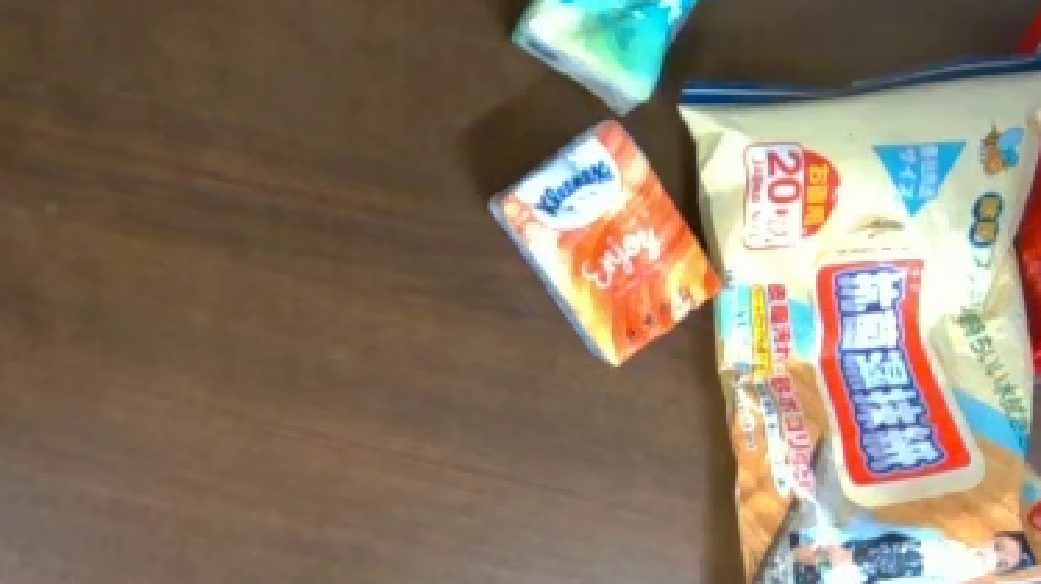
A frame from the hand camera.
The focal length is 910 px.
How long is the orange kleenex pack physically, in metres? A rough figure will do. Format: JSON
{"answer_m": 0.07}
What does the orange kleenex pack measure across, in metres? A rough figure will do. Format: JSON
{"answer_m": 0.05}
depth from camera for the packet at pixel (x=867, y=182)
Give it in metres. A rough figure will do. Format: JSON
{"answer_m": 0.32}
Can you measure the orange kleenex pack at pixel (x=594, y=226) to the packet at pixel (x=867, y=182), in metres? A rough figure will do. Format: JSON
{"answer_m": 0.10}
